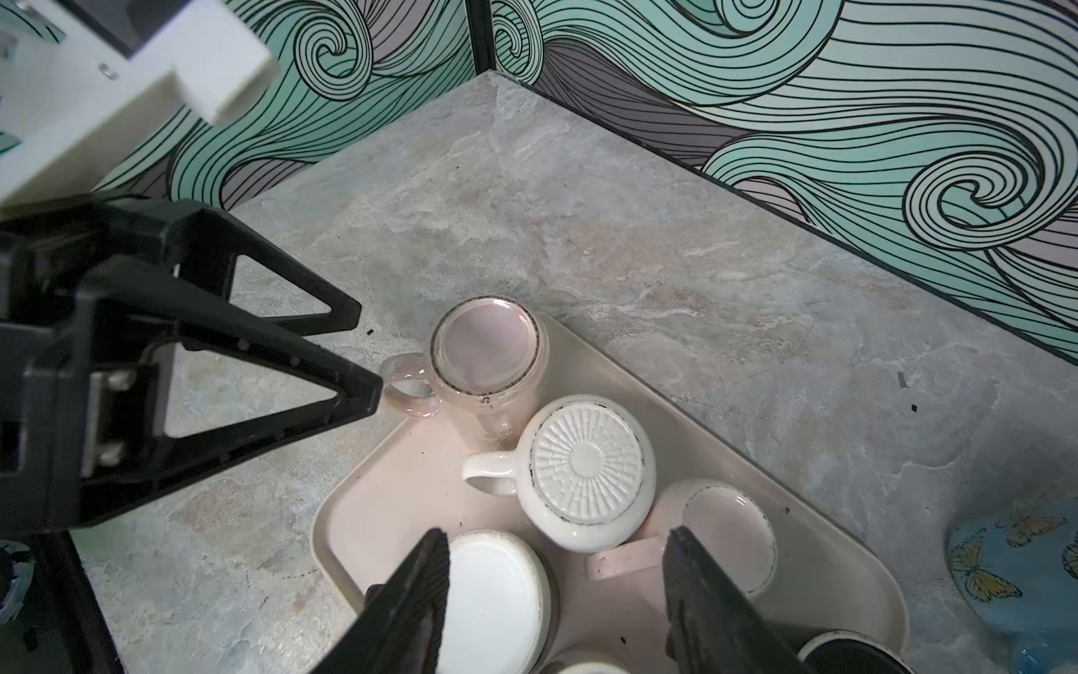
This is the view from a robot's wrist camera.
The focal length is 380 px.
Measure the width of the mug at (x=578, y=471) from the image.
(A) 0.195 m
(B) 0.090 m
B

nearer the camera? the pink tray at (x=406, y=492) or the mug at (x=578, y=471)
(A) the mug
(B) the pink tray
A

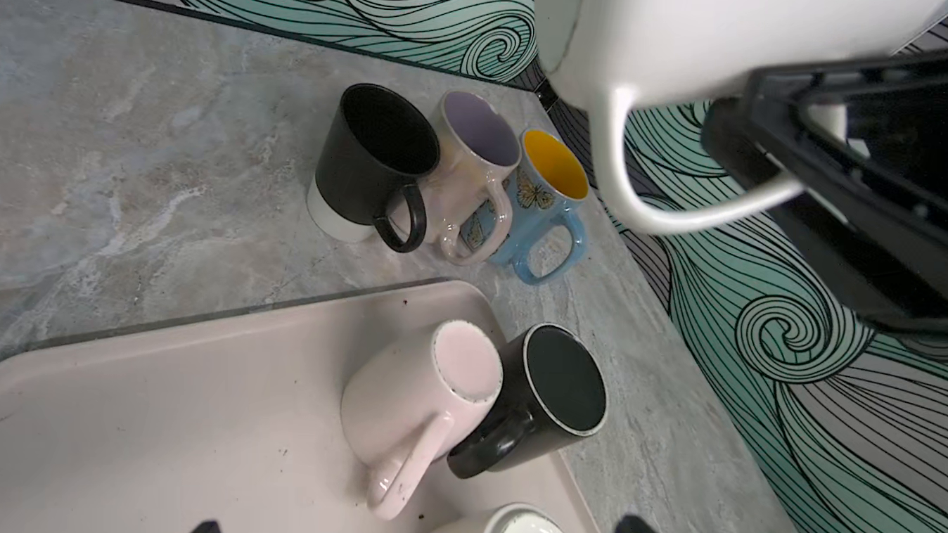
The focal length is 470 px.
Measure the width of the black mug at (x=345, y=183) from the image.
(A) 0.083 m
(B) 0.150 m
A

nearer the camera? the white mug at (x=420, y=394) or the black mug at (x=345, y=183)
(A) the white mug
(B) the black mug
A

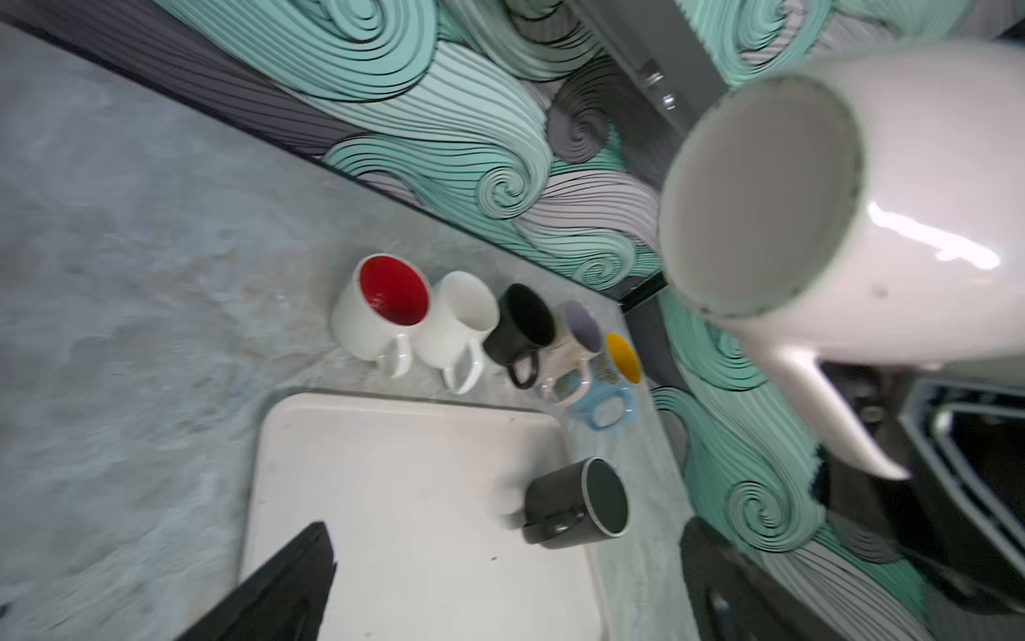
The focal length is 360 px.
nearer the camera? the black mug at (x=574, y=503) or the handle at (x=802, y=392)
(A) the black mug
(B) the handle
B

